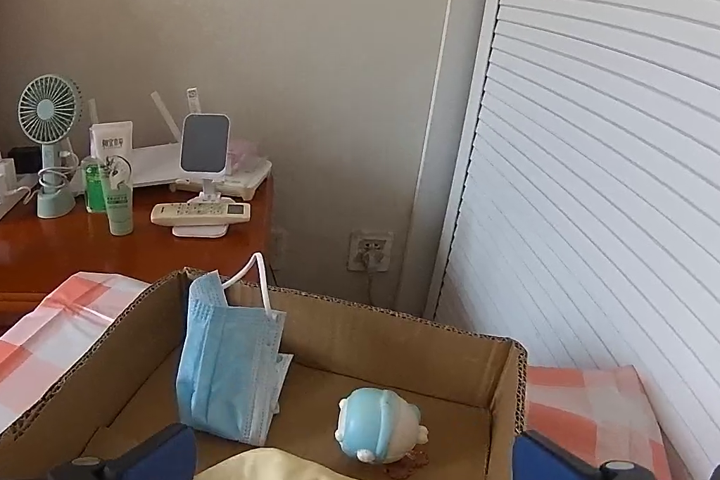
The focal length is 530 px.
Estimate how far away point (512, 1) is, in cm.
66.2
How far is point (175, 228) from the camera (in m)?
0.663
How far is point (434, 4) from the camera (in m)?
0.766
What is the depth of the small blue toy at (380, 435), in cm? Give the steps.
Real size ≈ 4.4 cm
Edge pixels: (377, 464), (386, 389)
Size in the image = √((386 - 377)² + (464 - 389)²) = 76 px
Distance from the camera = focal length × real size / size in the image = 530 × 4.4 / 76 = 30.7 cm
